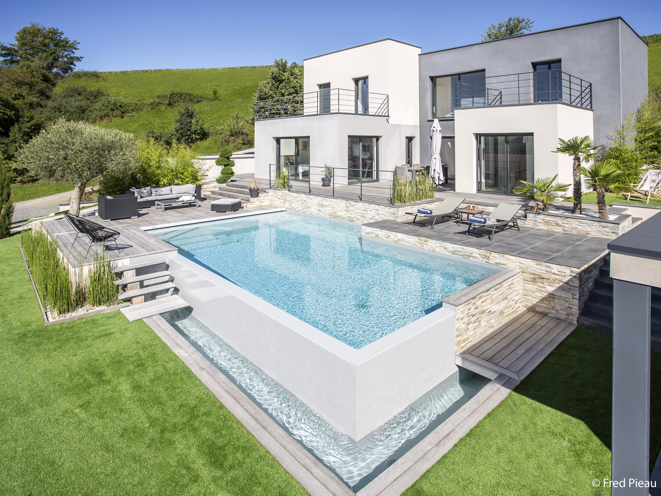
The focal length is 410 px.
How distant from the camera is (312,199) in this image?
15.2 metres

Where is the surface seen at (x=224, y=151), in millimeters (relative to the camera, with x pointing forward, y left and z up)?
(22281, 5711, 5215)

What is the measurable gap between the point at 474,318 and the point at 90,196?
1799cm

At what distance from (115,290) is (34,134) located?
25073 mm

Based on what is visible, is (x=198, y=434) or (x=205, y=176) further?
(x=205, y=176)

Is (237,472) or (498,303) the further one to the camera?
(498,303)

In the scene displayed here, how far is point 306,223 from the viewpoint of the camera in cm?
1404

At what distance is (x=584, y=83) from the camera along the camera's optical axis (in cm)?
1439

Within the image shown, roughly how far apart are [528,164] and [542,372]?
9506mm

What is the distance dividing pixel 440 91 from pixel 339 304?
14.1 m

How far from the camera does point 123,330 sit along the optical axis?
6.53m

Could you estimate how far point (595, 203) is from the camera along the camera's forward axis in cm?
1178

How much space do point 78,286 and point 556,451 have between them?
25.3 feet

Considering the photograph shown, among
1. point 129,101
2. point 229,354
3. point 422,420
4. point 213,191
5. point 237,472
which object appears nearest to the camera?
point 237,472

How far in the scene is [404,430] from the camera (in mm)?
4696

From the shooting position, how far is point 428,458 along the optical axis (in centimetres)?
389

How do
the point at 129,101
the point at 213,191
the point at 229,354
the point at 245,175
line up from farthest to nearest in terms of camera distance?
the point at 129,101 → the point at 245,175 → the point at 213,191 → the point at 229,354

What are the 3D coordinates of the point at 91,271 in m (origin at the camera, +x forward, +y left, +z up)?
(7.71, 4.46, -0.43)

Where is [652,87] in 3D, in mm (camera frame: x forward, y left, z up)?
(31838, -24601, 12261)

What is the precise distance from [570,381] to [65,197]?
24.2 meters

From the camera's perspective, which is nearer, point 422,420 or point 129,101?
point 422,420

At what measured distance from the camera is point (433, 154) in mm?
13964

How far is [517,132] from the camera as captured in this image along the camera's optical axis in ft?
42.5
